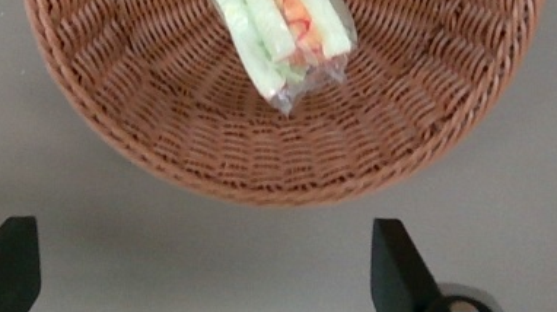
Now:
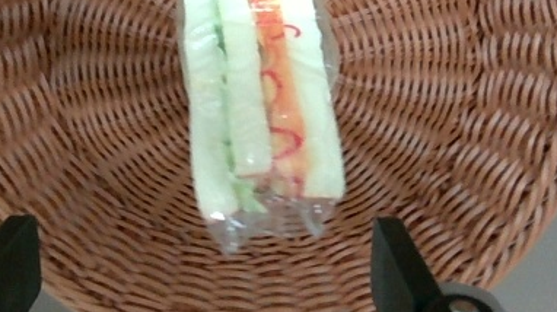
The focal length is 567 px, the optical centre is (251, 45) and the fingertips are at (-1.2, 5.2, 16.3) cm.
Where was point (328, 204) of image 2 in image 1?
[343, 58]
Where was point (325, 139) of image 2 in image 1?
[325, 15]
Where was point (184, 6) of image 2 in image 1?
out of view
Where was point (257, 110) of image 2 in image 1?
[272, 14]
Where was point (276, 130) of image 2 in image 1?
[291, 22]
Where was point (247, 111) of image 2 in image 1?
[266, 17]
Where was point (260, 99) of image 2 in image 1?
[273, 6]
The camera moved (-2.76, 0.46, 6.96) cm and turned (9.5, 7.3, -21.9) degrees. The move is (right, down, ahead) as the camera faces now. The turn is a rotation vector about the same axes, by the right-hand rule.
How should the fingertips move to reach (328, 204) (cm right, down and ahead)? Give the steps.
In image 1: (343, 58)
Lens distortion: small
With the camera's turn undone = (343, 58) rotated by (-9.5, -7.3, 21.9) degrees = (243, 171)
Parallax in x = 243 − 328 = -85 px
Pixels from centre = 243 − 251 = -8 px
Depth = (focal length × move right − pixels from centre × move ahead) ÷ parallax = (567 × (-2.76) − (-8) × 6.96) ÷ (-85) = (-1564.92 − (-55.68)) ÷ (-85) = -1509.24 ÷ (-85) = 17.8 cm
Right of the camera = (x − centre x) × depth ÷ focal length = (328 − 251) × 17.8 ÷ 567 = 2.4 cm
Down from the camera = (y − centre y) × depth ÷ focal length = (204 − 45) × 17.8 ÷ 567 = 5.0 cm
From the fingertips = (right, down, depth) − fingertips = (2.4, 5.0, 17.8) − (-1.2, 5.2, 16.3) = (3.6, -0.2, 1.5) cm
Is that point where the fingertips would close? maybe
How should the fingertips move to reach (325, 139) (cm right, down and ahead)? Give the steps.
In image 1: (325, 15)
Lens distortion: small
With the camera's turn undone = (325, 15) rotated by (-9.5, -7.3, 21.9) degrees = (242, 123)
Parallax in x = 242 − 325 = -83 px
Pixels from centre = 242 − 251 = -9 px
Depth = (focal length × move right − pixels from centre × move ahead) ÷ parallax = (567 × (-2.76) − (-9) × 6.96) ÷ (-83) = (-1564.92 − (-62.64)) ÷ (-83) = -1502.28 ÷ (-83) = 18.1 cm
Right of the camera = (x − centre x) × depth ÷ focal length = (325 − 251) × 18.1 ÷ 567 = 2.4 cm
Down from the camera = (y − centre y) × depth ÷ focal length = (139 − 45) × 18.1 ÷ 567 = 3.0 cm
From the fingertips = (right, down, depth) − fingertips = (2.4, 3.0, 18.1) − (-1.2, 5.2, 16.3) = (3.6, -2.2, 1.8) cm
Is that point where the fingertips would close? no
